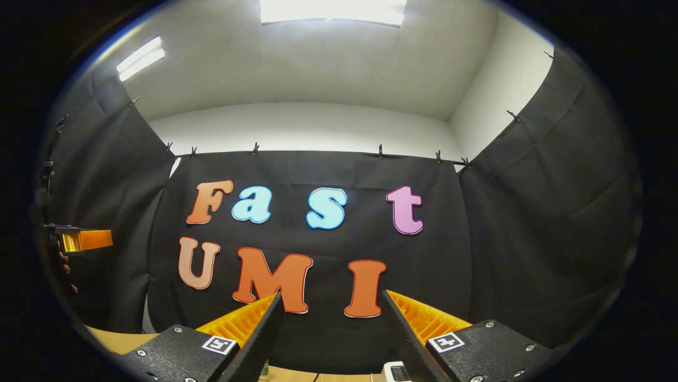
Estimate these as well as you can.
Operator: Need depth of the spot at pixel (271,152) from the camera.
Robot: About 1004 millimetres
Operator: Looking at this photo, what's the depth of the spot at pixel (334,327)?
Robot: About 585 millimetres
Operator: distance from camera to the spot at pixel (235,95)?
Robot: About 1949 millimetres
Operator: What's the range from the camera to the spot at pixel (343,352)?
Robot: About 530 millimetres
